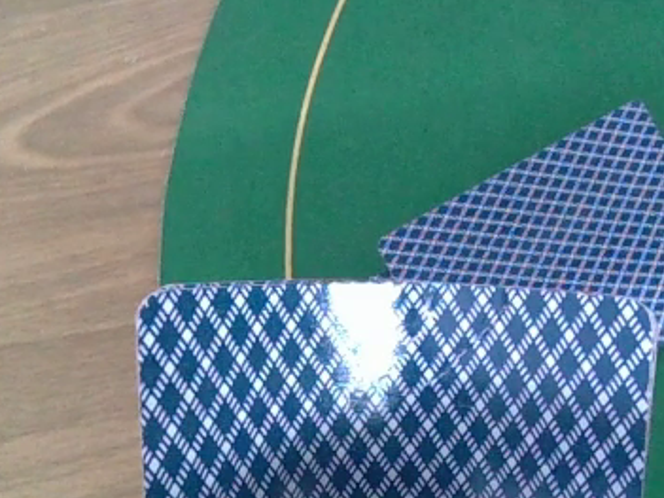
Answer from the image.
What's the 3D distance the point at (354, 468) to the point at (623, 216), in millimetres? Digits only.
143
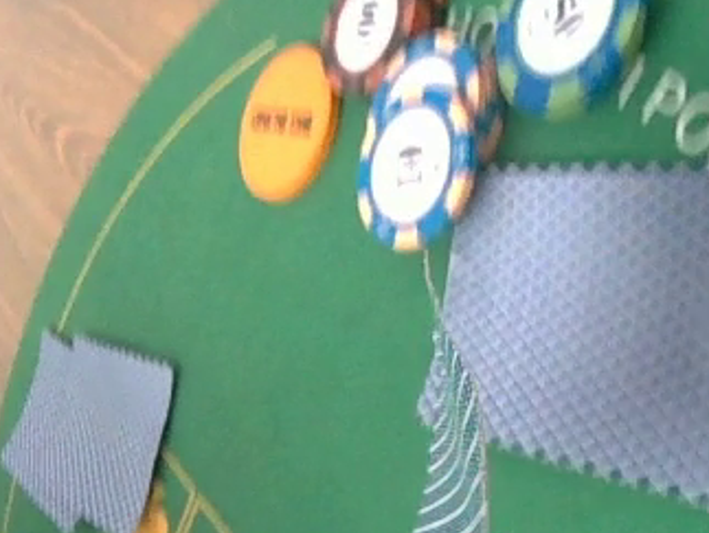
What's the 3D distance the point at (407, 308) to the point at (552, 31), in millimetres? Digits only.
78
